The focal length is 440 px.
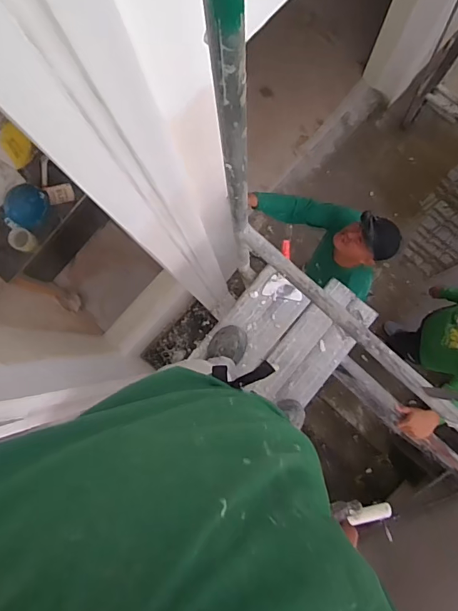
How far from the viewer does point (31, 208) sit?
2469 mm

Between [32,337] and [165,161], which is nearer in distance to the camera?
[165,161]

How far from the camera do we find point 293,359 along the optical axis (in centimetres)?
159.8

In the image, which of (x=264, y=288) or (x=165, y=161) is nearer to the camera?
(x=165, y=161)

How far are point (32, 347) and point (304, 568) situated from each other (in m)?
1.851

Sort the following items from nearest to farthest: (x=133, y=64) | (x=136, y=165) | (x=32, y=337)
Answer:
(x=133, y=64)
(x=136, y=165)
(x=32, y=337)

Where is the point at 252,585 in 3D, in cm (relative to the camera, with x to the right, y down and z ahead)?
(1.3, 15.2, 24.1)

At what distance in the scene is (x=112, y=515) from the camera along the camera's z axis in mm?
231

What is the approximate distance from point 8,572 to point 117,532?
0.168 feet

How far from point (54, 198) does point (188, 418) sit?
253.3cm

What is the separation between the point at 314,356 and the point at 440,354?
937 mm

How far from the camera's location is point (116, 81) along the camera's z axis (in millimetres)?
699

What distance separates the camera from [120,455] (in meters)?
0.277

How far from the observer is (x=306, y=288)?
3.684ft

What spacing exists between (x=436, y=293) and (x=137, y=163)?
2.199 metres

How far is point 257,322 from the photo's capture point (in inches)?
63.68

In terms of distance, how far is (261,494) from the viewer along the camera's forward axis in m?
0.327

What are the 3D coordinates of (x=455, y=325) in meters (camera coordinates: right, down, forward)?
(1.058, 0.095, 2.070)

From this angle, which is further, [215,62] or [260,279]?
[260,279]

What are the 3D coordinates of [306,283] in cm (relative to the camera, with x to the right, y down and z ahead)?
(19.8, -5.5, 112.5)

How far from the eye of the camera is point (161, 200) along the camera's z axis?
118.9cm

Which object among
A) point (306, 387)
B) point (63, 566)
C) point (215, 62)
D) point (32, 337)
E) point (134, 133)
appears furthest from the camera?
point (32, 337)

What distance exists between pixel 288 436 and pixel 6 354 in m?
1.603
